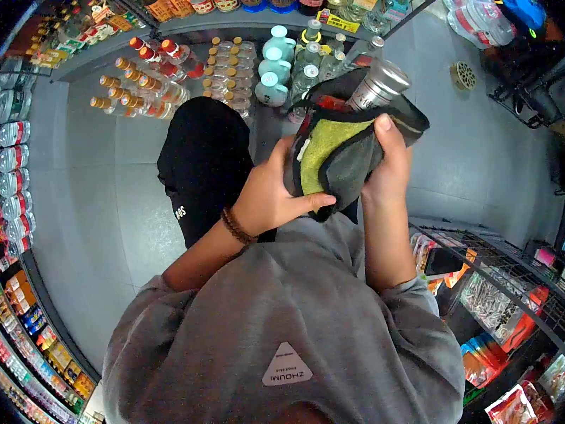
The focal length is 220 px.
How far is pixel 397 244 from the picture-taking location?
26.1 cm

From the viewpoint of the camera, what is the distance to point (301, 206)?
257mm

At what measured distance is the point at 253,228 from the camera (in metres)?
0.267

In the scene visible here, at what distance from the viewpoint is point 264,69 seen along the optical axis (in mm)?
530

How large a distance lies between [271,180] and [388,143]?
0.136 m

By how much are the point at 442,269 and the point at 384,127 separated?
0.618 metres

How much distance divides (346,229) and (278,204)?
0.248m

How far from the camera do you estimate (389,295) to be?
28.0 cm

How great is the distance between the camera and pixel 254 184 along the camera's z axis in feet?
0.858

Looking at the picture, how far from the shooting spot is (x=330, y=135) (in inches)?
6.41

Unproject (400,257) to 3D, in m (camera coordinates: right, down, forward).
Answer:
(0.167, 0.063, 0.271)

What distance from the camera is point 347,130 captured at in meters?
0.156

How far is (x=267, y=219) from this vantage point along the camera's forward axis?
0.262 m

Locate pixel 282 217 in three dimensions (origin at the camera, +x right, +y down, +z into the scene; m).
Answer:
(0.000, 0.007, 0.262)

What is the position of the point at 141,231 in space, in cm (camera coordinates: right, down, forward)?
(-61.4, 8.0, 79.6)
